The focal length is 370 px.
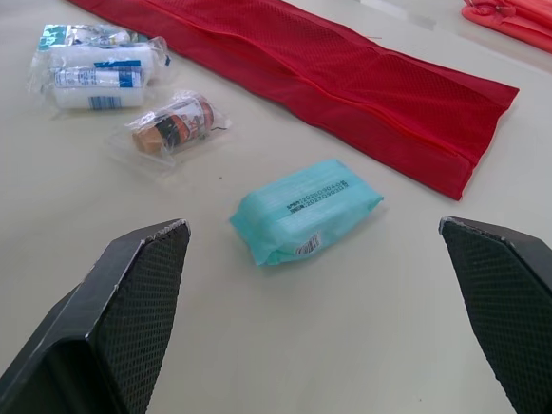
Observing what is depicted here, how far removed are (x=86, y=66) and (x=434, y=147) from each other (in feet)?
0.994

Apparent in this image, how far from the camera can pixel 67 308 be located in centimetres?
6.1

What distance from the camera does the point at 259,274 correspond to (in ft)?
0.720

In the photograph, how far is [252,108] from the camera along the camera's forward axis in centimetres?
33.8

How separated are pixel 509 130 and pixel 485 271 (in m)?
0.358

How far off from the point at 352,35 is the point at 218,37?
0.539ft

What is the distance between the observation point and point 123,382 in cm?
6.2

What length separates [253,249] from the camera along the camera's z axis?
0.219 m

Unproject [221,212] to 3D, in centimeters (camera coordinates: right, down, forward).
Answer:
(-3.7, 0.3, 25.2)

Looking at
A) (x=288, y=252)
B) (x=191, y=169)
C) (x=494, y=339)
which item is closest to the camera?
(x=494, y=339)

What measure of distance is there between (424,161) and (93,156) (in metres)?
0.260

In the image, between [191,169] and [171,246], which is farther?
[191,169]

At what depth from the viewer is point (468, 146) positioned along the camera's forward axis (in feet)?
1.090

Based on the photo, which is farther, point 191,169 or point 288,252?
point 191,169

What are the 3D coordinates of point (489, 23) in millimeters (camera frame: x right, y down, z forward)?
(320, -275, 557)

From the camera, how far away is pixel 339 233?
240 millimetres

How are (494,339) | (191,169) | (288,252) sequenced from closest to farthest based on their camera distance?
(494,339), (288,252), (191,169)

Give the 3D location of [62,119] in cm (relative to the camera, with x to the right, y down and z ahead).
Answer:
(-17.3, -7.1, 30.1)

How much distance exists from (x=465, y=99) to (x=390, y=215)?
0.206 meters

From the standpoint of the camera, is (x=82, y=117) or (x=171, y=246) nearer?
(x=171, y=246)

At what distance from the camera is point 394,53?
43.1cm

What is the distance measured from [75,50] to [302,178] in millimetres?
239

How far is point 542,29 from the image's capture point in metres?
0.522
